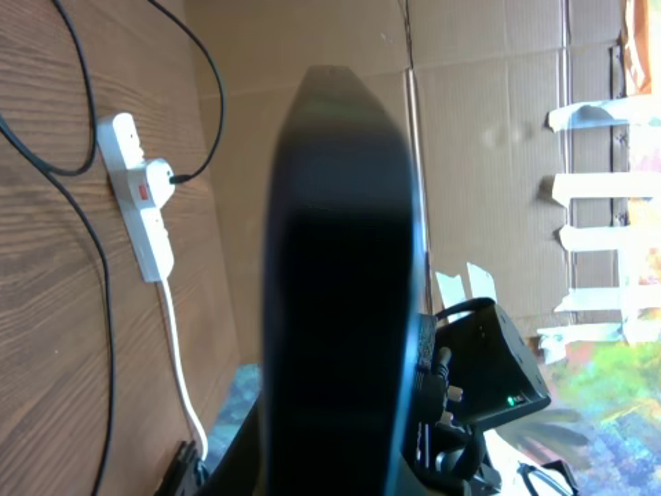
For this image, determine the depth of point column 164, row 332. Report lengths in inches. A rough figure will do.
Estimated at 24 in.
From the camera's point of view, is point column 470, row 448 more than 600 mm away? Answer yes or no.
No
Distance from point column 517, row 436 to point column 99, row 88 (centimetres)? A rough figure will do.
Best guess: 114 cm.
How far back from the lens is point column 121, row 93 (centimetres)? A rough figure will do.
Depth: 55 cm.
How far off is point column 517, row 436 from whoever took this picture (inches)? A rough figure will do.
Approximately 44 in.
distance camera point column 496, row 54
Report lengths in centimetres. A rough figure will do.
94 cm from the camera.
